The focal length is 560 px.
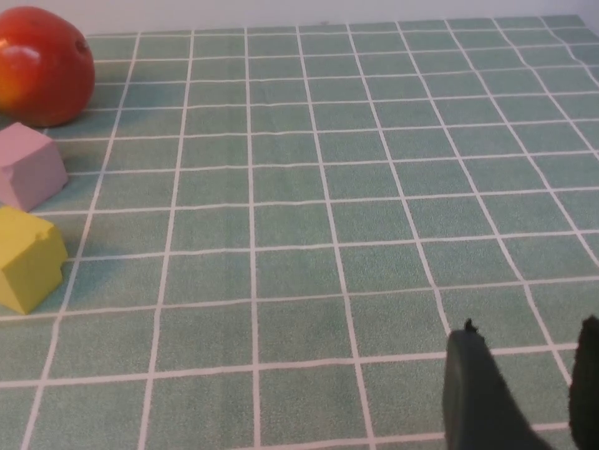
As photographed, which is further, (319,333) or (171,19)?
(171,19)

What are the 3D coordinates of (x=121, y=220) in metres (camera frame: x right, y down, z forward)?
(-0.106, -0.003, 0.340)

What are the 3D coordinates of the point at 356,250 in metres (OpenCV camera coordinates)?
(0.032, 0.014, 0.321)

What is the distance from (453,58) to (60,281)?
1.231ft

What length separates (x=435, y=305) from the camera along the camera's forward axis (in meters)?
0.290

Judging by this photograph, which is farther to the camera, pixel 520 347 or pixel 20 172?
pixel 20 172

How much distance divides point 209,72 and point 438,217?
0.799ft

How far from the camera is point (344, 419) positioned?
0.796 ft

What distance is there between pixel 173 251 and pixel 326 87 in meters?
0.212

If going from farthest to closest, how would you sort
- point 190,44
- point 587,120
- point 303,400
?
point 190,44 → point 587,120 → point 303,400

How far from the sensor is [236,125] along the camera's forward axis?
419mm

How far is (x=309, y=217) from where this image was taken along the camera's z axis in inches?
13.50

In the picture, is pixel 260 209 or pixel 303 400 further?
pixel 260 209

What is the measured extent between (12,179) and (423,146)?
0.263 metres

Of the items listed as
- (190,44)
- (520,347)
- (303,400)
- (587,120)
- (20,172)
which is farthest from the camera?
(190,44)

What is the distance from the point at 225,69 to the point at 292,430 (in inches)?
13.13

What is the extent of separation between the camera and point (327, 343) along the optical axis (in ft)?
0.895

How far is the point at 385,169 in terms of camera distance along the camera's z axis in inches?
14.97

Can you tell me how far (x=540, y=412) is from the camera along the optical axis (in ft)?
0.803

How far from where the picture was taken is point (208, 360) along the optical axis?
0.265 metres

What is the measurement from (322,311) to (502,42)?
1.203 ft

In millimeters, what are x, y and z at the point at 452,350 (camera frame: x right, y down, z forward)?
(28, 23, 101)

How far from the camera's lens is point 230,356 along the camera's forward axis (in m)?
0.267
